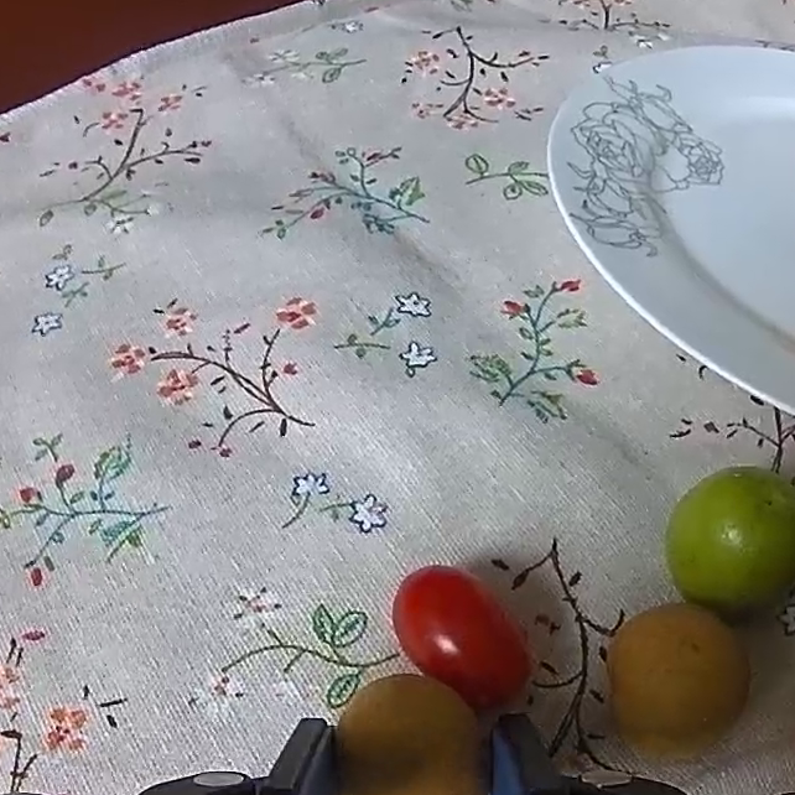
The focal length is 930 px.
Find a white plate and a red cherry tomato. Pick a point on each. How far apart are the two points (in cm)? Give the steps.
White plate: at (703, 185), depth ≈ 26.9 cm
Red cherry tomato: at (450, 625), depth ≈ 17.2 cm
Gap in the image plane ≈ 15.0 cm
Depth gap = 26.9 − 17.2 = 9.7 cm
Total distance = √(gap in the image plane² + depth gap²) = √(15.0² + 9.7²) = 17.9 cm
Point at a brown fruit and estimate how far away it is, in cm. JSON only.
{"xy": [408, 737], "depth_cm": 14.6}
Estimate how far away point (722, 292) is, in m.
0.236
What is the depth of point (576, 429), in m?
0.217
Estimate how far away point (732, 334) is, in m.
0.220
